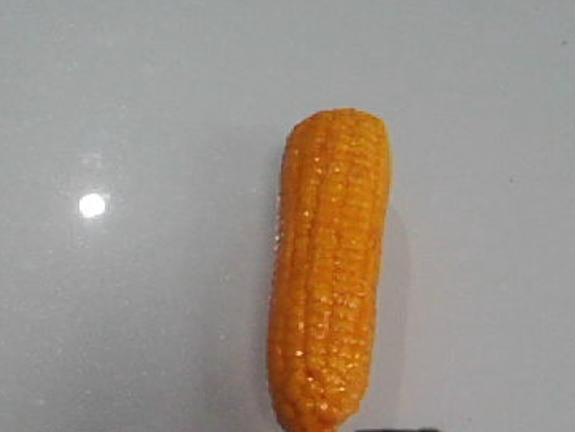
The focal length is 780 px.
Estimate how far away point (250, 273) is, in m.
0.329
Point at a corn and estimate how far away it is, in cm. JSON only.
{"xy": [334, 175], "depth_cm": 29.6}
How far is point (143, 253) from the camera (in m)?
0.334
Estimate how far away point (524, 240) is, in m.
0.331
